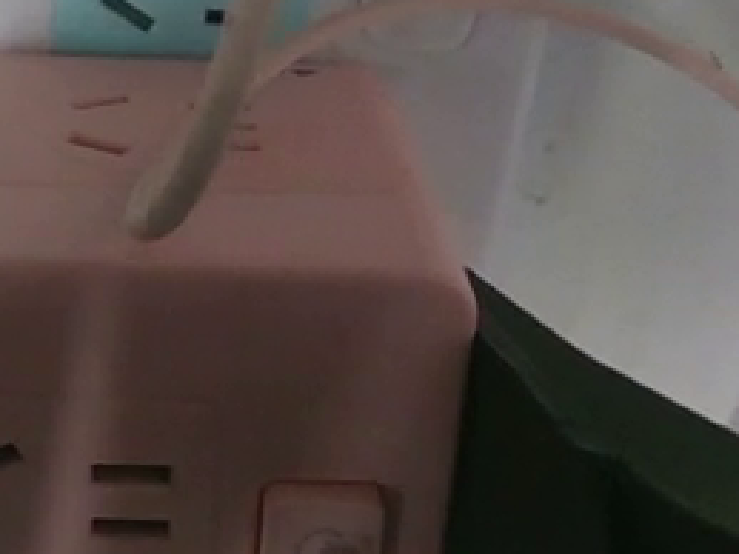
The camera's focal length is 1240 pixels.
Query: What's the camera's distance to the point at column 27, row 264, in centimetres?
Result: The estimated depth of the point at column 27, row 264 from the camera is 10.8 centimetres.
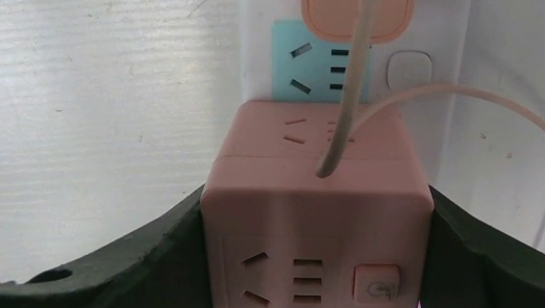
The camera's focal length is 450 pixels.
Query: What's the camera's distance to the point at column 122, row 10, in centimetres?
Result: The estimated depth of the point at column 122, row 10 from the camera is 18.3 centimetres.
